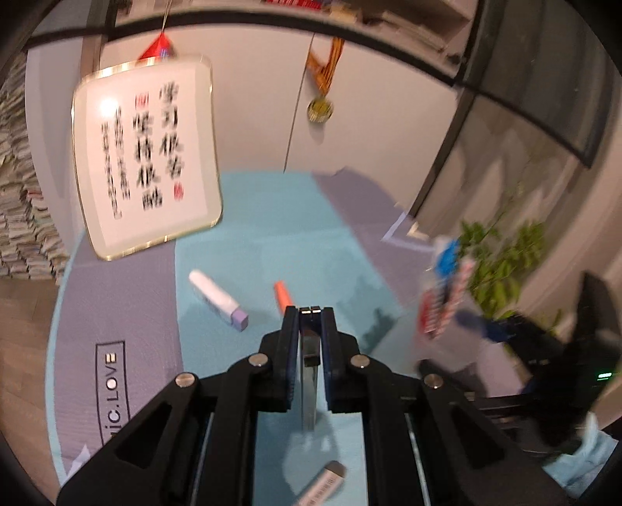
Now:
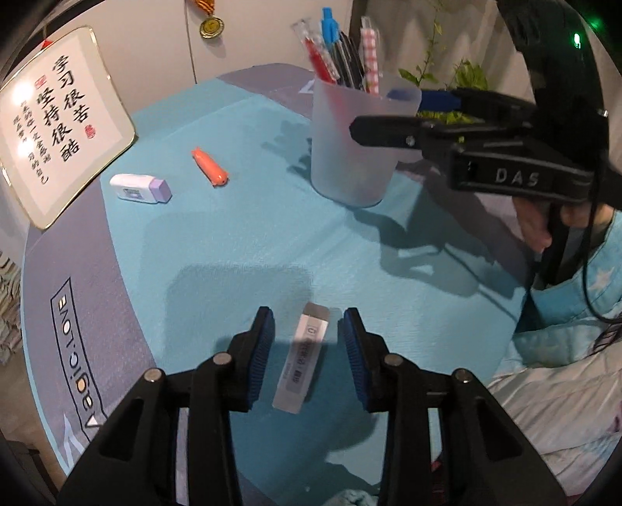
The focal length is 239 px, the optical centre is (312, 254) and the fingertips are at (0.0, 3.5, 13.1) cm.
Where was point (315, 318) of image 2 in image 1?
[335, 474]
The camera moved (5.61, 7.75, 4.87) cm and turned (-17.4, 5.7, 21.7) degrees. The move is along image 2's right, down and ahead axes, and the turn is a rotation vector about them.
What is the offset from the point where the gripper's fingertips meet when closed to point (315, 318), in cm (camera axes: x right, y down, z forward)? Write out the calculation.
Match in image 1: (335, 474)
Lens distortion: too large to triangulate
Depth by eye: about 13.6 cm
Right of the camera = (x - centre x) * depth / focal length = (315 - 312) * 13.6 / 239 = 0.2 cm
Down from the camera = (y - centre y) * depth / focal length = (318 - 254) * 13.6 / 239 = 3.6 cm
From the fingertips = (right, down, depth) - fingertips = (0.2, 3.6, 13.6) - (0.0, 3.5, 13.1) = (0.2, 0.1, 0.5) cm
Is that point where the fingertips would close? yes
